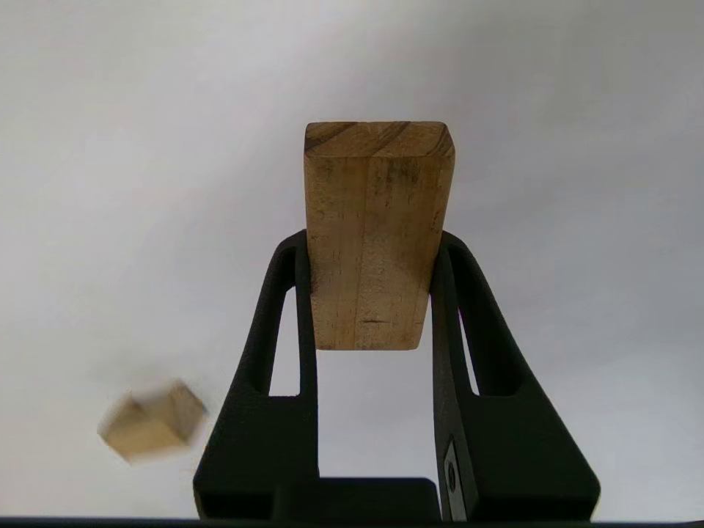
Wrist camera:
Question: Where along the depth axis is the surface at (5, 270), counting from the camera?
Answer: around 25.6 centimeters

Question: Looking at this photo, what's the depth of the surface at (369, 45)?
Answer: around 20.7 centimeters

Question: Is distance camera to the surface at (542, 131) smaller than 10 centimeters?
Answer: no

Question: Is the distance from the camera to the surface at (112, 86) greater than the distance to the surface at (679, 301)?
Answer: no

